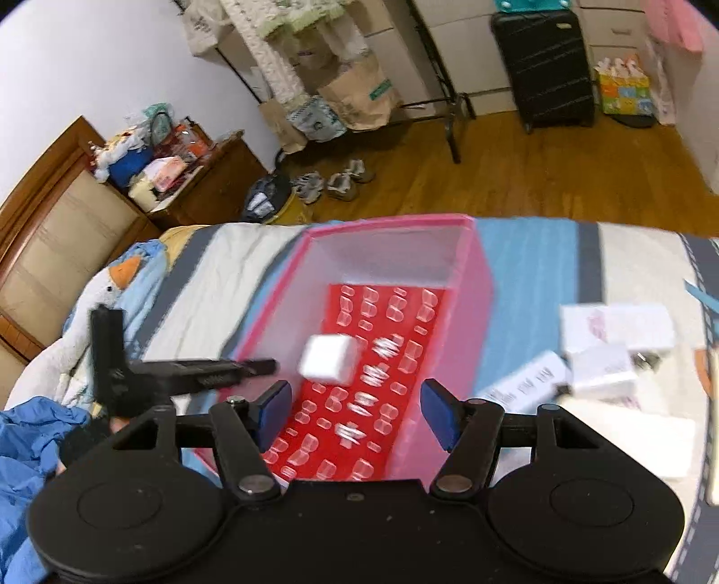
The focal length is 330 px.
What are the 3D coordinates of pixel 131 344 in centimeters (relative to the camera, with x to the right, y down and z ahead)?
(-58.3, 8.8, 71.8)

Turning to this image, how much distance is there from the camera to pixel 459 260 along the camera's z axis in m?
0.26

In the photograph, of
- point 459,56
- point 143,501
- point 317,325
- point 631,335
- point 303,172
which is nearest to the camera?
point 143,501

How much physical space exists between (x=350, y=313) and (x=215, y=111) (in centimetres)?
152.5

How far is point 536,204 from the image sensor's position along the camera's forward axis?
923 mm

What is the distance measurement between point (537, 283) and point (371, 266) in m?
0.19

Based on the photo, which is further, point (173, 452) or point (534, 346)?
point (534, 346)

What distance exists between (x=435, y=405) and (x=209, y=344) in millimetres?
524

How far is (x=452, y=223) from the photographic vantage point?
0.28m

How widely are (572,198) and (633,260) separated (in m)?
0.78

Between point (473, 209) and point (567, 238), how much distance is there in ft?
2.49

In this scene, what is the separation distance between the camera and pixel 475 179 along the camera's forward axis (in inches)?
43.56

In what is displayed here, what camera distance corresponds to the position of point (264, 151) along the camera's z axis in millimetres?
1617

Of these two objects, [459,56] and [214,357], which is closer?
[214,357]

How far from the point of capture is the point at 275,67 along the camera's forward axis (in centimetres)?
96.8

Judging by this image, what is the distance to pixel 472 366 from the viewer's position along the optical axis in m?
0.29

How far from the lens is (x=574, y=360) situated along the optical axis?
0.23 meters

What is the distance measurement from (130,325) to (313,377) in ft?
2.22

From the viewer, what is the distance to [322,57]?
1295 mm

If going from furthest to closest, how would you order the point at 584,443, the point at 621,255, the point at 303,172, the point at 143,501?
the point at 303,172 > the point at 621,255 > the point at 584,443 > the point at 143,501

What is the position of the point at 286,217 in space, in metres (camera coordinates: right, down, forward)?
(-0.251, -0.334, 1.138)

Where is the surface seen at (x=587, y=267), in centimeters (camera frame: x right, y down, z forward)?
(25.2, -4.8, 29.9)

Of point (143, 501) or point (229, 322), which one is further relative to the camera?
point (229, 322)
